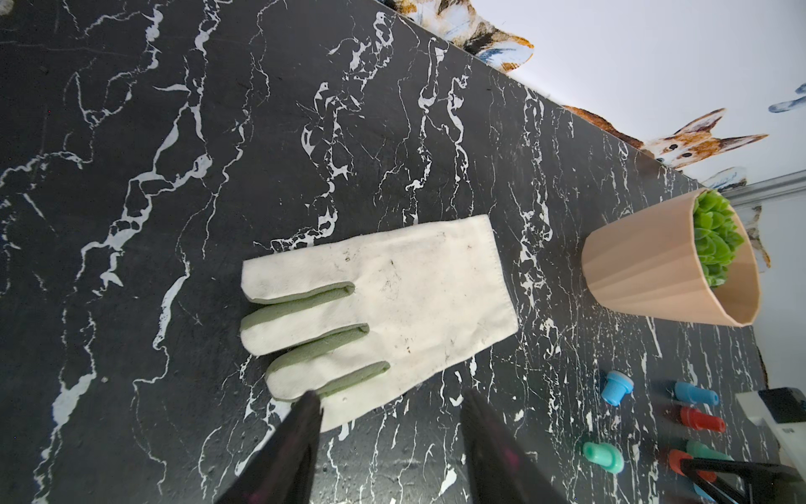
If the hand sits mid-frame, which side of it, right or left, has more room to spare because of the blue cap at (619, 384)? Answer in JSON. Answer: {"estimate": "left"}
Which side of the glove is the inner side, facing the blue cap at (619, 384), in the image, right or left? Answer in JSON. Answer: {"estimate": "right"}
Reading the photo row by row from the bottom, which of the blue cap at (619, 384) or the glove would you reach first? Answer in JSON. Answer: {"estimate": "the blue cap"}
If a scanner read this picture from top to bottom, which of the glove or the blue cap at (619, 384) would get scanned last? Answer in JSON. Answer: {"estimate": "the blue cap"}
